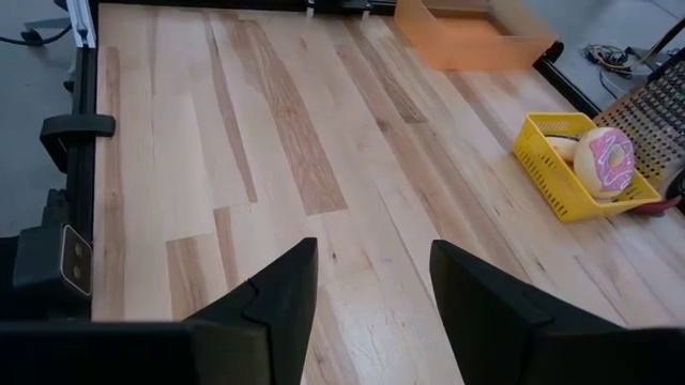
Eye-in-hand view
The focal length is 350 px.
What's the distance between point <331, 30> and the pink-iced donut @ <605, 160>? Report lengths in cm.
Straight line: 44.4 cm.
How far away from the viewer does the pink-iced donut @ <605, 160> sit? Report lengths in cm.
It's roughly 38.9 cm from the lens.
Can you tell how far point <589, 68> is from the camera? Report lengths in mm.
It's roughly 2867 mm from the lens.
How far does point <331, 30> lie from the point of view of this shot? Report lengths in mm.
Roughly 586 mm from the viewpoint.
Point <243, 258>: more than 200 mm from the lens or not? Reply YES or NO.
YES.
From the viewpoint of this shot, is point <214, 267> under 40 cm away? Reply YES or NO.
YES.
